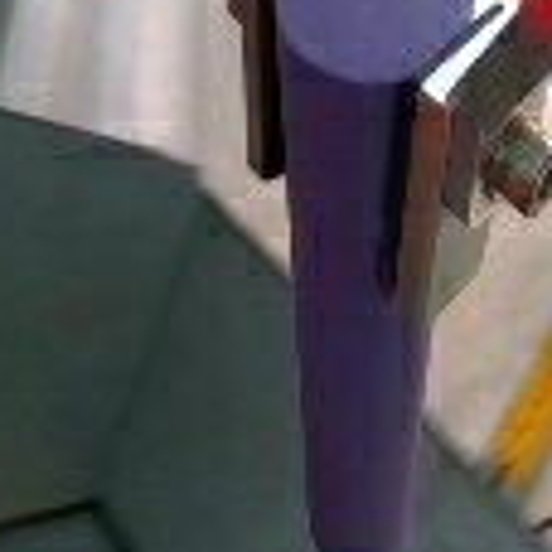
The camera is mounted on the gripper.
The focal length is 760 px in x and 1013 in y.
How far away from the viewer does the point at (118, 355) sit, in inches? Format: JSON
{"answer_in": 22.7}
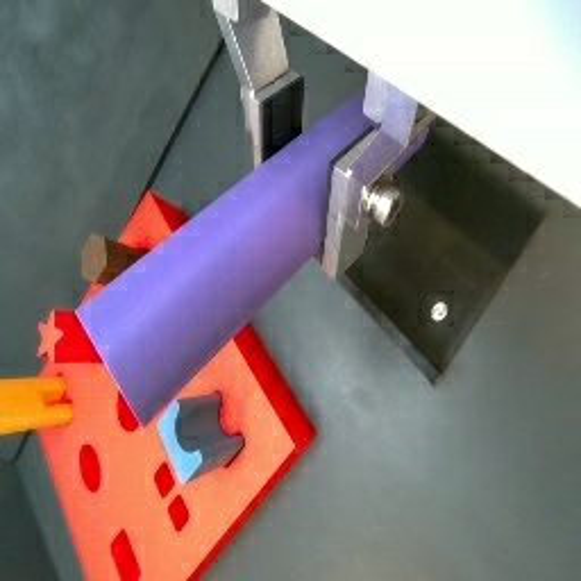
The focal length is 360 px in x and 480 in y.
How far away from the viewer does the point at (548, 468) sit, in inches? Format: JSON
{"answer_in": 9.3}
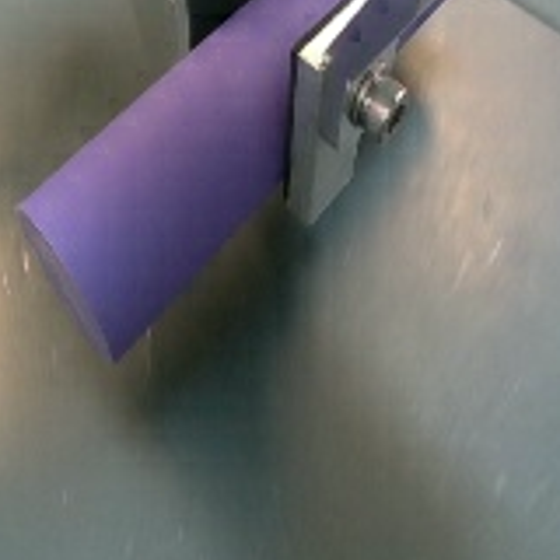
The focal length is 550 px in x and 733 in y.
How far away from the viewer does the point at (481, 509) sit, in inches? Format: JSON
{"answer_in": 5.4}
